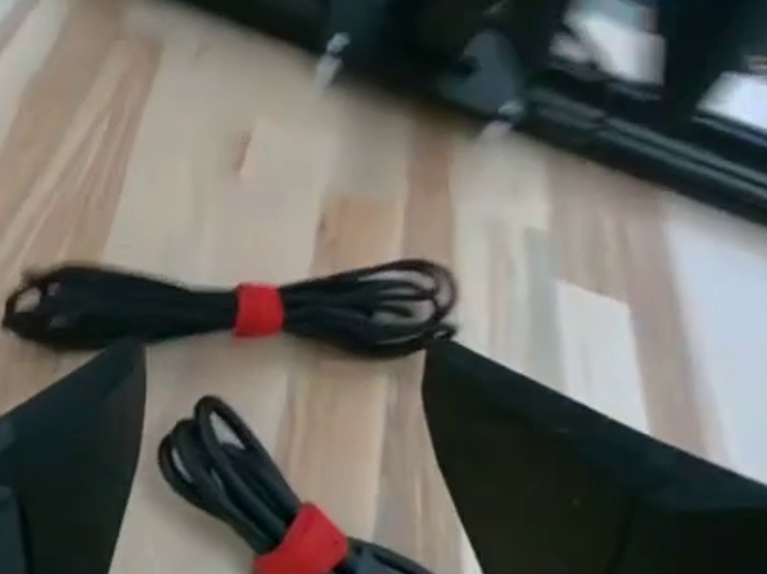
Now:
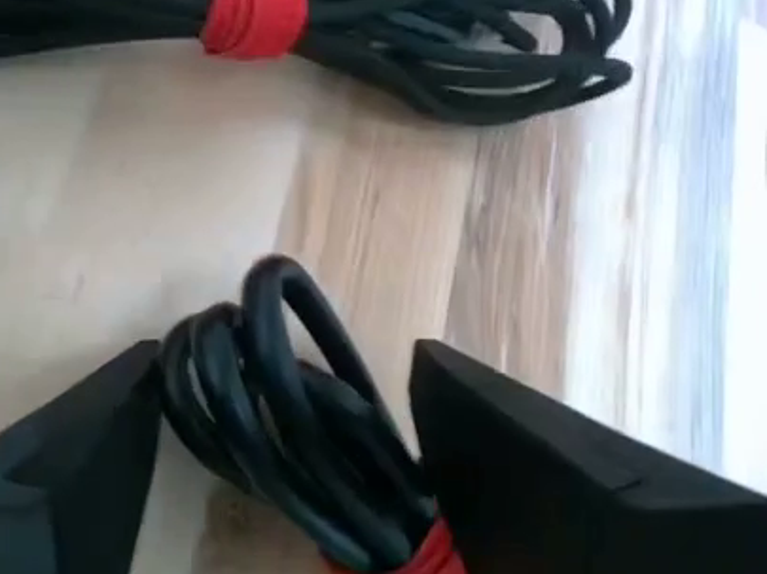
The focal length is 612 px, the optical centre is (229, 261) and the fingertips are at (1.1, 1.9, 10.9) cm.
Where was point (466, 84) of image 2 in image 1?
[374, 339]
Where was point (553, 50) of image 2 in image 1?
[424, 317]
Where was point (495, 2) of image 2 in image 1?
[380, 298]
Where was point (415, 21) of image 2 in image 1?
[340, 312]
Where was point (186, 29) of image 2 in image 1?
[228, 328]
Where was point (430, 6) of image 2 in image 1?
[346, 304]
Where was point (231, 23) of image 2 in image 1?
[248, 322]
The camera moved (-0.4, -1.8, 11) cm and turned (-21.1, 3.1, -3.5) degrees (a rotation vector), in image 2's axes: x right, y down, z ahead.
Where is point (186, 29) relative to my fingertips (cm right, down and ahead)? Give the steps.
Same point in image 1: (228, 328)
Lens distortion: small
With the camera's turn undone = (228, 328) rotated by (21.1, -3.1, 3.5) degrees = (197, 97)
Shift in y = 97 - 29 = 68 px
Pixels from centre = 97 - 261 = -164 px
Depth = (focal length * move down - pixels from centre * move ahead) / shift = (612 * (-1.8) - (-164) * 11) / 68 = (-1101.6 - (-1804)) / 68 = 702.4 / 68 = 10.3 cm
Right of the camera = (x - centre x) * depth / focal length = (186 - 229) * 10.3 / 612 = -0.7 cm
Down from the camera = (y - centre y) * depth / focal length = (29 - 261) * 10.3 / 612 = -3.9 cm
Offset = (right, down, depth) - fingertips = (-0.7, -3.9, 10.3) - (1.1, 1.9, 10.9) = (-1.8, -5.8, -0.6) cm
Between the fingers? no
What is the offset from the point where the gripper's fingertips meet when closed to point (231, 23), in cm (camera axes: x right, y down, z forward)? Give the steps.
Same point in image 1: (248, 322)
Lens distortion: small
With the camera's turn undone = (248, 322) rotated by (21.1, -3.1, 3.5) degrees = (218, 92)
Shift in y = 92 - 23 = 69 px
Pixels from centre = 92 - 261 = -169 px
Depth = (focal length * move down - pixels from centre * move ahead) / shift = (612 * (-1.8) - (-169) * 11) / 69 = (-1101.6 - (-1859)) / 69 = 757.4 / 69 = 11.0 cm
Right of the camera = (x - centre x) * depth / focal length = (231 - 229) * 11.0 / 612 = 0.0 cm
Down from the camera = (y - centre y) * depth / focal length = (23 - 261) * 11.0 / 612 = -4.3 cm
Offset = (right, down, depth) - fingertips = (0.0, -4.3, 11.0) - (1.1, 1.9, 10.9) = (-1.1, -6.2, 0.1) cm
Between the fingers? no
